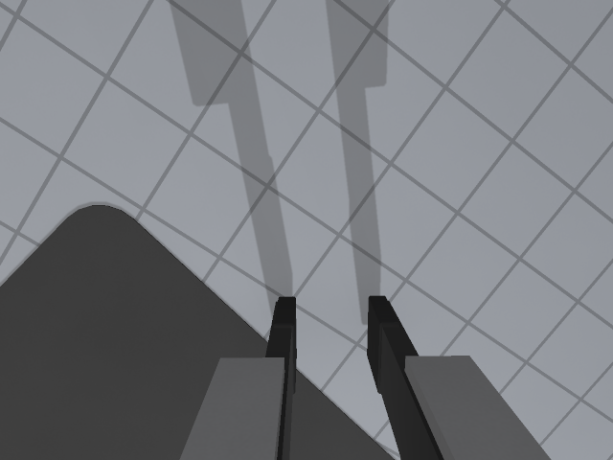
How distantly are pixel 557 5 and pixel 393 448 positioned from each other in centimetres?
19.1

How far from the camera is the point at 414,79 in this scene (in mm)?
143

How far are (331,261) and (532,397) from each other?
11.2 cm

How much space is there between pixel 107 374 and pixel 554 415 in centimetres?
19.7

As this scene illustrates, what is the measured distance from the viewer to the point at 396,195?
15.1cm

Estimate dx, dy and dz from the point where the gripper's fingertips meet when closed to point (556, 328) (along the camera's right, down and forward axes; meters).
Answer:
(0.098, 0.003, 0.012)

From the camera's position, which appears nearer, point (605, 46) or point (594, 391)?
point (605, 46)

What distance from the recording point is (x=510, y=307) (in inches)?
6.45

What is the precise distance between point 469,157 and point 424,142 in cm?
1.9

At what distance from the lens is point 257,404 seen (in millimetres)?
84

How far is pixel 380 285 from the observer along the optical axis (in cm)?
15.9

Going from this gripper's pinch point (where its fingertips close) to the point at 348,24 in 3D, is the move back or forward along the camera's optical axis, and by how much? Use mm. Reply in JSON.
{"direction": "back", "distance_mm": 18}

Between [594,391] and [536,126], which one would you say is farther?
[594,391]

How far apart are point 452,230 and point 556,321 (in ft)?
0.208

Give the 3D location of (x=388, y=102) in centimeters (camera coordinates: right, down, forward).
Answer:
(3.0, -4.7, 14.4)

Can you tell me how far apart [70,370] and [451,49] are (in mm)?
194

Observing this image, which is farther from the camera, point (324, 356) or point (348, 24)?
point (324, 356)

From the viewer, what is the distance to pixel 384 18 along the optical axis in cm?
13.8

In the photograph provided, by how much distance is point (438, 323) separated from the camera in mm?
164

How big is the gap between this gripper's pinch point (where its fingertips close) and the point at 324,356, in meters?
0.017

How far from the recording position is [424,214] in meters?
0.153

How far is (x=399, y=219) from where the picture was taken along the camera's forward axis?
15.3cm

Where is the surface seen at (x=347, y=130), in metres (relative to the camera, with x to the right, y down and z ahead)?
(0.015, -0.037, 0.145)

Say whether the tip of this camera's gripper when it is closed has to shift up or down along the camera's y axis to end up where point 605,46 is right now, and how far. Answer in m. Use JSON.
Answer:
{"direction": "up", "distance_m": 0.107}

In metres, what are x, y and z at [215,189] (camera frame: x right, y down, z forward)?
(-0.035, -0.015, 0.147)
